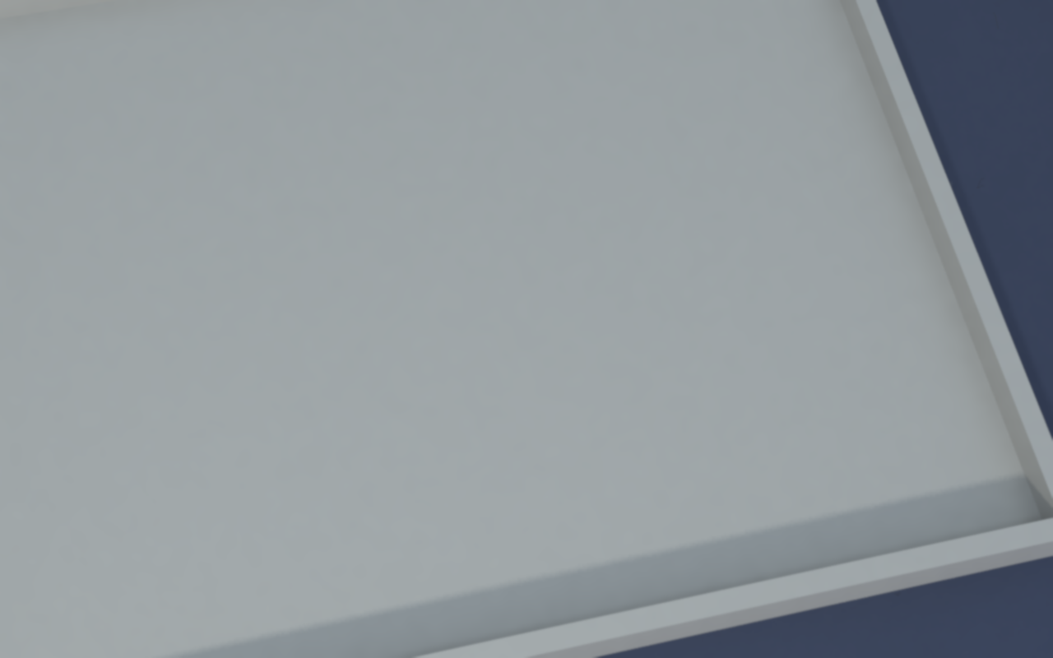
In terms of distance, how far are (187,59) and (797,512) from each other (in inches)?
7.02

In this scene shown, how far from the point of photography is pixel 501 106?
1.322 feet

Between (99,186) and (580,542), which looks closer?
(580,542)

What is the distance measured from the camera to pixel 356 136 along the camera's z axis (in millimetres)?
398

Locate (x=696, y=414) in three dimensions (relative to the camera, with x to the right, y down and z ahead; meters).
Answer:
(0.037, 0.019, 0.370)

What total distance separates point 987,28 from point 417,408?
17.6 centimetres

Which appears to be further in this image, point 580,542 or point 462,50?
point 462,50

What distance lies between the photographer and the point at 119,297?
37.6 centimetres

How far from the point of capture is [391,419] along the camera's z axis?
1.200 feet

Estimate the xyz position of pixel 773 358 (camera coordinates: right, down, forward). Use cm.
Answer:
(5.5, 0.6, 37.7)

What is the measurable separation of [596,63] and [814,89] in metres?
0.053

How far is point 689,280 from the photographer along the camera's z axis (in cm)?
38.4

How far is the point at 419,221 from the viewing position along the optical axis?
0.388m

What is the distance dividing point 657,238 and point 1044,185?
0.095 meters

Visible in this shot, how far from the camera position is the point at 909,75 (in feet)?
1.366

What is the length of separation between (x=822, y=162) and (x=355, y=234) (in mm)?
111

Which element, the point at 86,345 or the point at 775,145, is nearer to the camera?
the point at 86,345

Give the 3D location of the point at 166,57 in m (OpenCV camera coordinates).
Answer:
(-0.086, -0.065, 0.405)

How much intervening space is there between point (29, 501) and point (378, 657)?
0.081 meters

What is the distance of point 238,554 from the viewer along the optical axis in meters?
0.351

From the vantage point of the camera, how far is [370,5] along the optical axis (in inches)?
16.32
